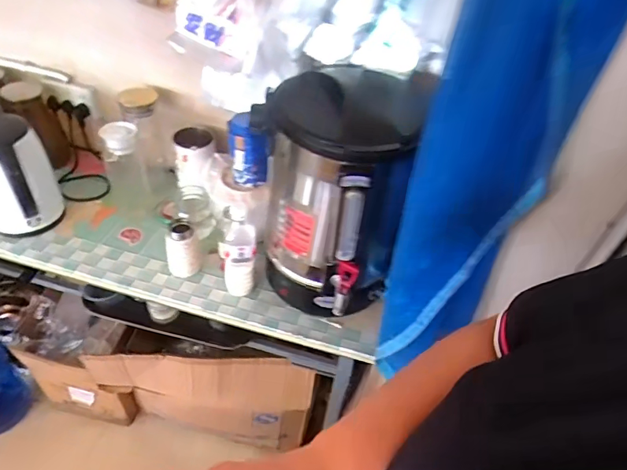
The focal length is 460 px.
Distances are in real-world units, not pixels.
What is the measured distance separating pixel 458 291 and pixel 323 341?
0.318 metres

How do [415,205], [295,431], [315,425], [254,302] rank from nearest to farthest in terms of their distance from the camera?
[415,205] < [254,302] < [295,431] < [315,425]

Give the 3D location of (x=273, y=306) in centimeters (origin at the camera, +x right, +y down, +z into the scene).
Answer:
(-8.7, 15.7, 100.5)

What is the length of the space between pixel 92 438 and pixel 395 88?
4.983ft

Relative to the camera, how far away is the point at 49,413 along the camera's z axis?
156.7 centimetres

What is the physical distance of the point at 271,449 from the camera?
56.34 inches

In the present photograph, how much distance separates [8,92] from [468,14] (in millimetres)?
1178

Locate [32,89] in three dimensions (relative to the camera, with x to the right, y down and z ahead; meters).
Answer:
(-0.713, -0.370, 1.171)

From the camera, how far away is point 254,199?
1081 millimetres

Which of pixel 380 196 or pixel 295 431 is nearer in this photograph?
pixel 380 196

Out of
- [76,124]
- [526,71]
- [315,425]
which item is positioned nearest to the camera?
[526,71]

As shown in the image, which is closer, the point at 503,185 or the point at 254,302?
the point at 503,185

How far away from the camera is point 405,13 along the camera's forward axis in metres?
0.756

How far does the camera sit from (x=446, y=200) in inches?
24.59

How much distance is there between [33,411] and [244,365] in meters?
0.925

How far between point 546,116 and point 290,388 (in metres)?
0.907

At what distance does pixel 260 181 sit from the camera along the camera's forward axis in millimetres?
1073

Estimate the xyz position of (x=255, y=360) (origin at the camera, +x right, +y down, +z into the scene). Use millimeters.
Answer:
(-143, 311, 1141)

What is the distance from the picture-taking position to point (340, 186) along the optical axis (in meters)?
0.697

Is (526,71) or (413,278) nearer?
(526,71)

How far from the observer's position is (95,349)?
53.02 inches

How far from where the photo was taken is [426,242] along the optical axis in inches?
27.00

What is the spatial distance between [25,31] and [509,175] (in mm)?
1136
